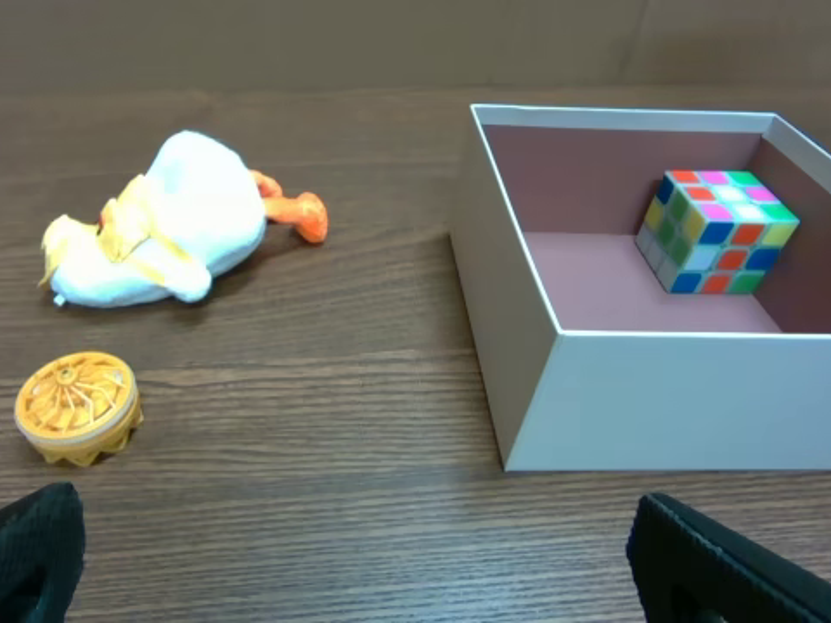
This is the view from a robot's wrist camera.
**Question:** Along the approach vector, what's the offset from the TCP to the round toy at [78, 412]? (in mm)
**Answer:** 130 mm.

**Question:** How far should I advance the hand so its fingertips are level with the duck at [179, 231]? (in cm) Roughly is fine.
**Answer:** 22 cm.

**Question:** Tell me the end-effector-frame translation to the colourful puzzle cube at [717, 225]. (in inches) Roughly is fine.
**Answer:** Right: 8 in / down: 1 in / forward: 9 in.

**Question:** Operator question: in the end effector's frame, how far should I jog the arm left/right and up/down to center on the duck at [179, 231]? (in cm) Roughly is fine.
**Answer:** Left: 10 cm / down: 2 cm.

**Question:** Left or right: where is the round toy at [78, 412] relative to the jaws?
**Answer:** Left.

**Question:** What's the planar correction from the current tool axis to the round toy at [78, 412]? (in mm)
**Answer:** Left: 123 mm / down: 74 mm.

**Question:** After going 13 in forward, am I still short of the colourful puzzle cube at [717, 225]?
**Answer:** Nope.

